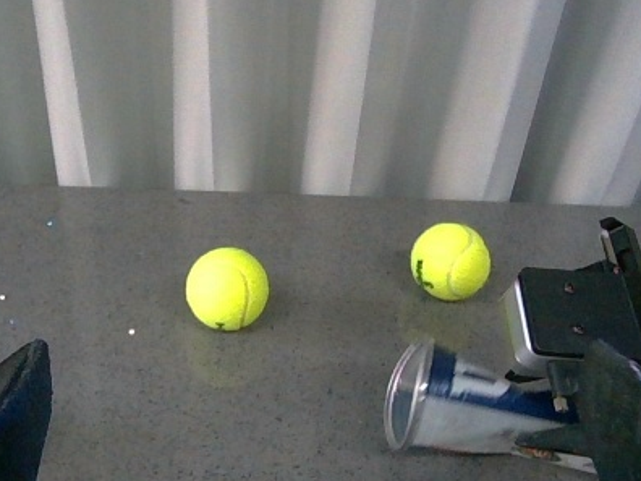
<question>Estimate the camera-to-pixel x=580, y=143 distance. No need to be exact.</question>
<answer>0.75 meters</answer>
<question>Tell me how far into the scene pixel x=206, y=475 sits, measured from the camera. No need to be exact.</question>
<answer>0.41 meters</answer>
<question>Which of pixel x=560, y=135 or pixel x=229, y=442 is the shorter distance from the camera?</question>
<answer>Pixel x=229, y=442</answer>
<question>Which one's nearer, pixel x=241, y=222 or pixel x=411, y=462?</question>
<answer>Pixel x=411, y=462</answer>
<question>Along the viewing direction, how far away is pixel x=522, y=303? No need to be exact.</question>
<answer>0.30 meters</answer>
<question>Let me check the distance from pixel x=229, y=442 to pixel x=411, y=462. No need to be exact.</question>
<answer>0.12 meters</answer>
